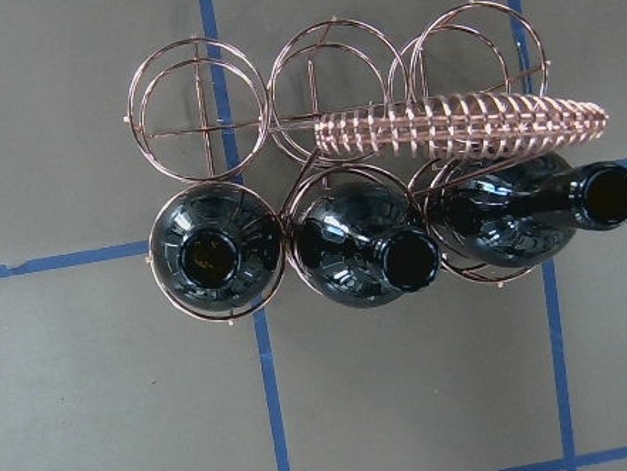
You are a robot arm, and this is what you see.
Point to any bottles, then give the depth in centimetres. (366, 249), 31.4 centimeters
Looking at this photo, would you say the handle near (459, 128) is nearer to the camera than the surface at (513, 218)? yes
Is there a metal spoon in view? no
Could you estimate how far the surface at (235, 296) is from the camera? 35.5 centimeters
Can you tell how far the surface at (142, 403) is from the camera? 52.3 centimeters
